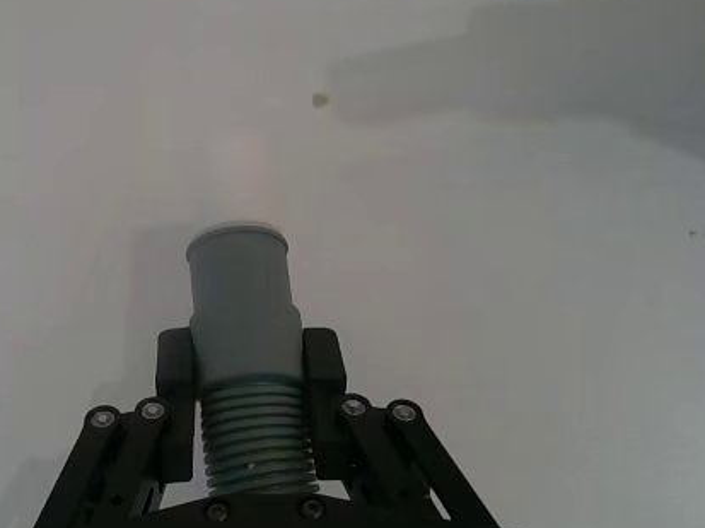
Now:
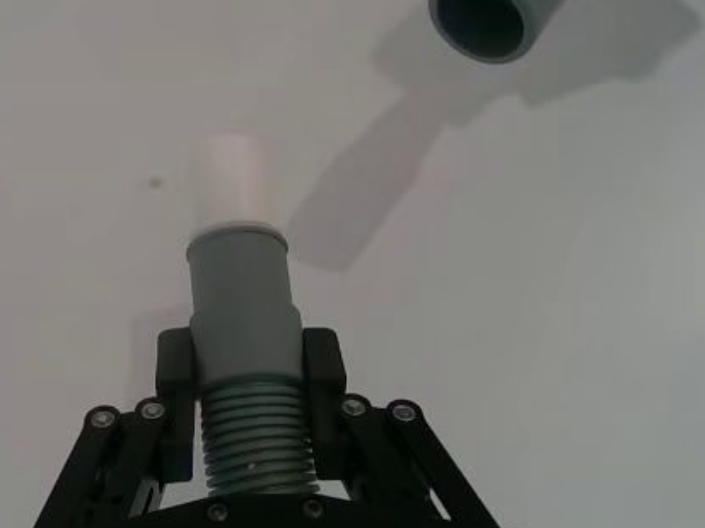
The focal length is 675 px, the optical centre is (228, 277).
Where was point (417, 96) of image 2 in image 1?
[687, 112]
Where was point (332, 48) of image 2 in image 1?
[595, 26]
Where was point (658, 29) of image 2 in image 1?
out of view
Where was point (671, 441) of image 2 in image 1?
out of view
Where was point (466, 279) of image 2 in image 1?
[688, 344]
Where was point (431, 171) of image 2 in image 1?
[679, 203]
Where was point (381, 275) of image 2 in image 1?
[578, 302]
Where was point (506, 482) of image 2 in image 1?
out of view
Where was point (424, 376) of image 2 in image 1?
[597, 440]
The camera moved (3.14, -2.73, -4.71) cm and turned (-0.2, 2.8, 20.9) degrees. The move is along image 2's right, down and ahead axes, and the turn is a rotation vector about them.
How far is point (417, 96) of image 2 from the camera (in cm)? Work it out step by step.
Match in image 1: (687, 112)
Lens distortion: small
Corrected for the turn = (687, 112) rotated by (0.2, -2.8, -20.9) degrees = (556, -29)
Disparity in x = 556 - 417 = 139 px
Pixels from centre = 556 - 228 = 328 px
Depth = (focal length * move right - pixels from centre * move ahead) / disparity = (675 * 3.14 - 328 * (-4.71)) / 139 = (2119.5 - (-1544.88)) / 139 = 3664.38 / 139 = 26.4 cm
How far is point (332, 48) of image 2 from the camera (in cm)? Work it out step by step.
Match in image 1: (595, 26)
Lens distortion: small
Corrected for the turn = (595, 26) rotated by (0.2, -2.8, -20.9) degrees = (444, -78)
Disparity in y = -78 - 48 = -126 px
Pixels from centre = -78 - 277 = -355 px
Depth = (focal length * move down - pixels from centre * move ahead) / disparity = (675 * (-2.73) - (-355) * (-4.71)) / (-126) = (-1842.75 - 1672.05) / (-126) = -3514.8 / (-126) = 27.9 cm
